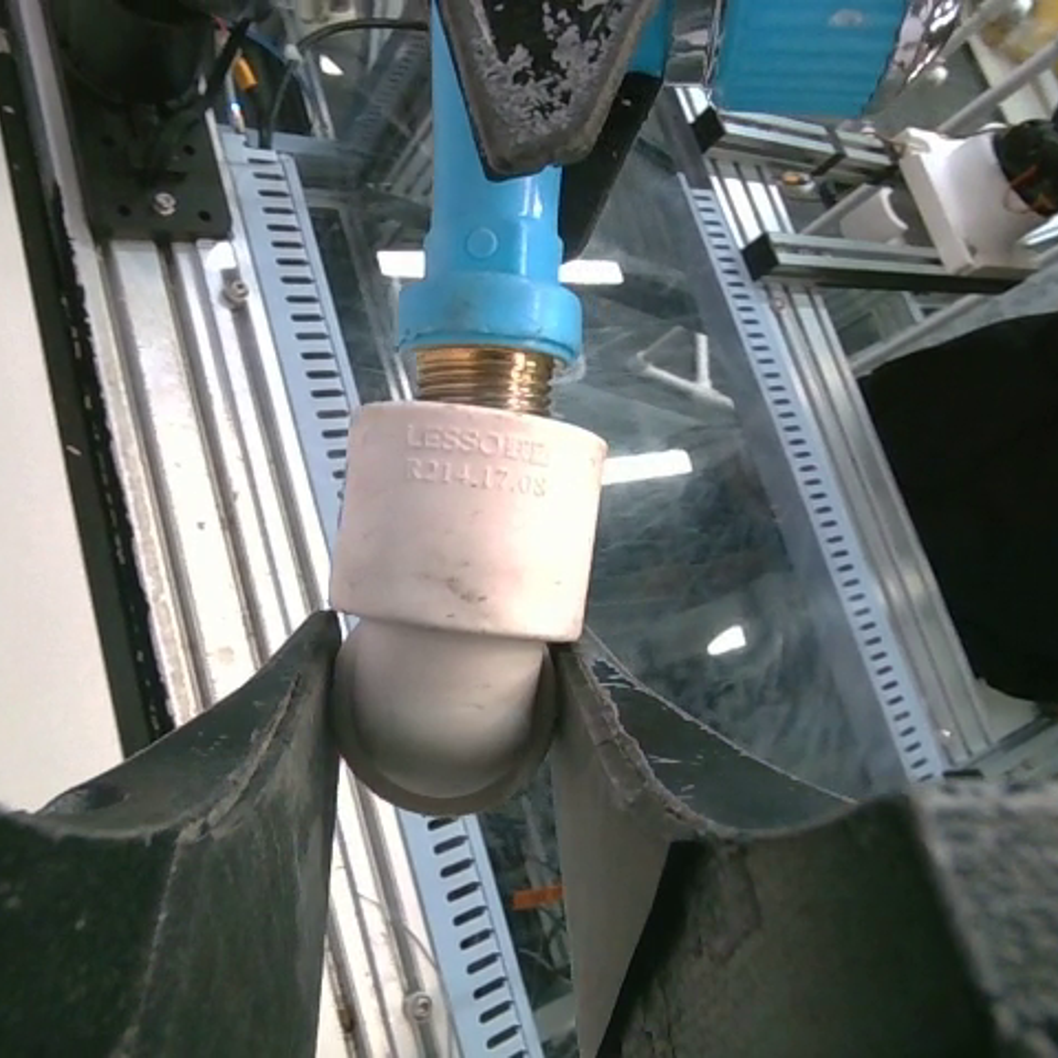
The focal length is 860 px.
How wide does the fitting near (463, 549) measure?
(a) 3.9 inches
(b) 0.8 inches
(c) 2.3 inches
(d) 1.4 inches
d
